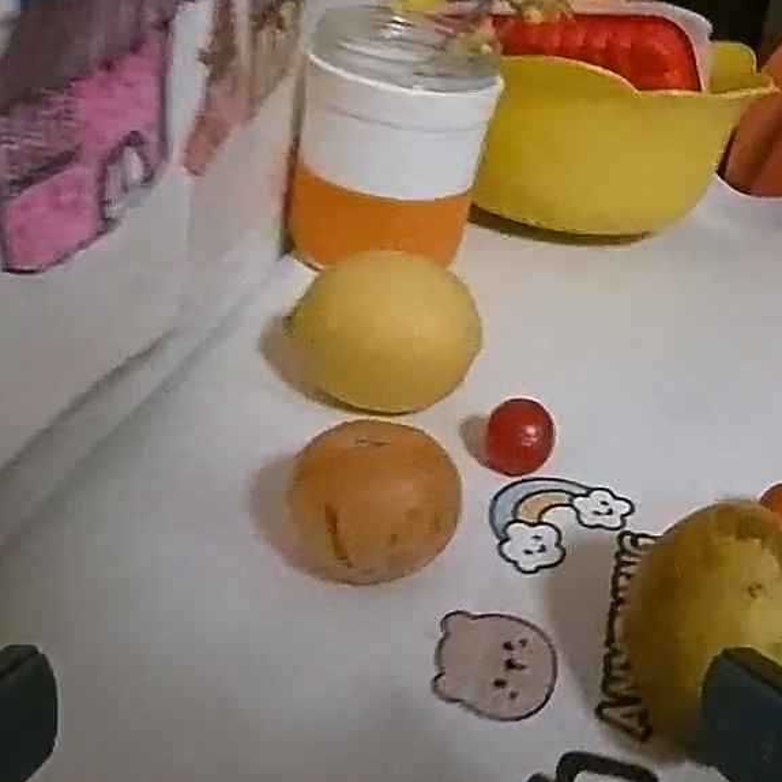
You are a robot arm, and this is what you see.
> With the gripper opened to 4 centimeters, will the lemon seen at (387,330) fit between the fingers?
no
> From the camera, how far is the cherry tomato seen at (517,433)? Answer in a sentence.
Judging by eye, the cherry tomato seen at (517,433) is 32.7 centimeters from the camera.
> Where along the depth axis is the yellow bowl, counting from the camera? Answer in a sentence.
Relative to the camera, the yellow bowl sits at a depth of 46.2 centimeters.
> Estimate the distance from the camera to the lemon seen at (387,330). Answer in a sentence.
The lemon seen at (387,330) appears at a camera distance of 32.6 centimeters.
